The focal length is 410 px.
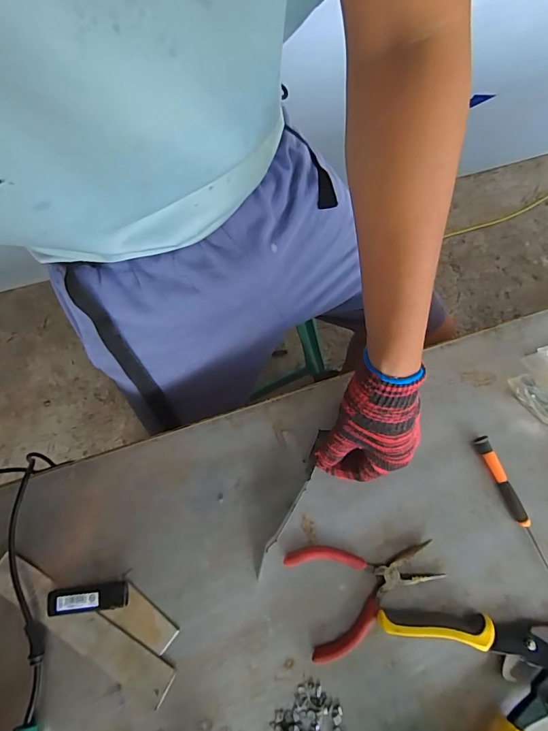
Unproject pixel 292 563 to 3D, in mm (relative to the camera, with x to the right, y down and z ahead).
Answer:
(18, 200, 409)

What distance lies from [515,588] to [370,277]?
346 mm

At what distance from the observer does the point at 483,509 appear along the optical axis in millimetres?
430

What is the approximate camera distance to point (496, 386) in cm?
46.5

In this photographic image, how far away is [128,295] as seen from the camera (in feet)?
1.428

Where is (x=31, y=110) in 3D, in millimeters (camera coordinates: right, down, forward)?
(-127, -133, 212)

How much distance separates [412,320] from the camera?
32.3 cm

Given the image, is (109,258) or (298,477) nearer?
(109,258)

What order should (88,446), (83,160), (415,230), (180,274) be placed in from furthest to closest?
(88,446) > (180,274) > (415,230) > (83,160)

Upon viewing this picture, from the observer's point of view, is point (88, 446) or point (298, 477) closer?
point (298, 477)

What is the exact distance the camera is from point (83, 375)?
1286mm

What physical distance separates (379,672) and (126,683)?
0.801 ft

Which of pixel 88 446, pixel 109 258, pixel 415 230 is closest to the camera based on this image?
pixel 415 230

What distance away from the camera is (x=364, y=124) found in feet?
1.005

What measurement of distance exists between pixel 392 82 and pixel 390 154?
0.144 feet

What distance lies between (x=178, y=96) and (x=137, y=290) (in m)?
0.217

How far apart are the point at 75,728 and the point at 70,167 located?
1.626 ft

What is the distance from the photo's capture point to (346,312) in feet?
1.915

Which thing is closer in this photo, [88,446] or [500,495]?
[500,495]

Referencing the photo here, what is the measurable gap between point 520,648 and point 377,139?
0.468 metres

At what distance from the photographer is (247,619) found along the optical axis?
0.410 meters

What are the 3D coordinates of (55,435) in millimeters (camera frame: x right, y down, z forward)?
(-668, 215, 1240)

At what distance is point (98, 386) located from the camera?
1.274 metres
